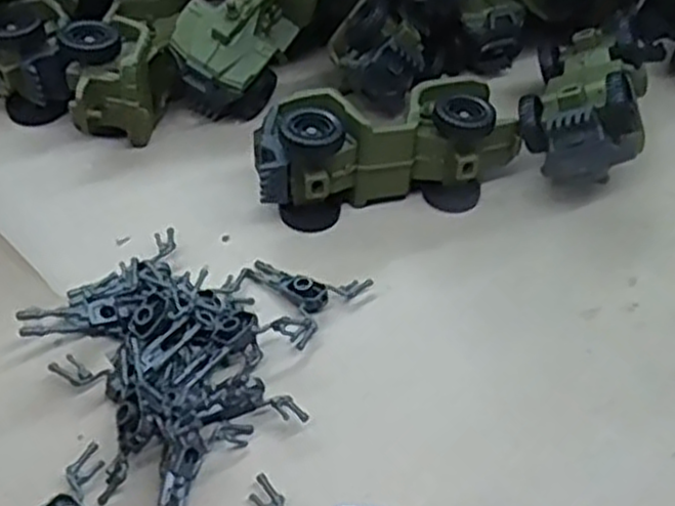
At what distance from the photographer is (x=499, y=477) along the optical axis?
42.0 cm

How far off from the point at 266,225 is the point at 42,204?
0.160 meters

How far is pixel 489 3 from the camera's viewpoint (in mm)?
730

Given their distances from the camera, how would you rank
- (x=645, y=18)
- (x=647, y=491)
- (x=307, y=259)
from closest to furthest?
(x=647, y=491), (x=307, y=259), (x=645, y=18)

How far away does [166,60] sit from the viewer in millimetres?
646

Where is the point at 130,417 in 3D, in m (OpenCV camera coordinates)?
(-0.106, 0.084, 0.405)

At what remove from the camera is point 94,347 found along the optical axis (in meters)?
0.465

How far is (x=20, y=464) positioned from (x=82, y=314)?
0.287 feet

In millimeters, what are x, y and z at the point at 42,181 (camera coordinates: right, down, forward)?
(-218, -53, 591)

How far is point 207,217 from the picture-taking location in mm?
577

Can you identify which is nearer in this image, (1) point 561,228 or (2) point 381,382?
(2) point 381,382

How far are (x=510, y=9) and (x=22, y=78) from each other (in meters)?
0.429

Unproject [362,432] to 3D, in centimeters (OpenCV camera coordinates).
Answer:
(1.4, 10.3, 44.3)

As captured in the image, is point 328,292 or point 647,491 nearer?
point 647,491

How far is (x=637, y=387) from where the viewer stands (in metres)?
0.466

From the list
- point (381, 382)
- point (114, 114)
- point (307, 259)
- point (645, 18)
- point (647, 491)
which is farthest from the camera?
point (645, 18)

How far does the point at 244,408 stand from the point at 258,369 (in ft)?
0.116

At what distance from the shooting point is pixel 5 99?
0.670 meters

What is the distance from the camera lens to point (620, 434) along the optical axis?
43.8 cm

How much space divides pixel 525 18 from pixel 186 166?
35.4 centimetres

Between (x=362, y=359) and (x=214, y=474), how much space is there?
11.4 centimetres

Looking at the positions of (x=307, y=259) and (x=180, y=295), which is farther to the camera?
(x=307, y=259)

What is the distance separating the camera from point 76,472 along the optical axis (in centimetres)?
41.1
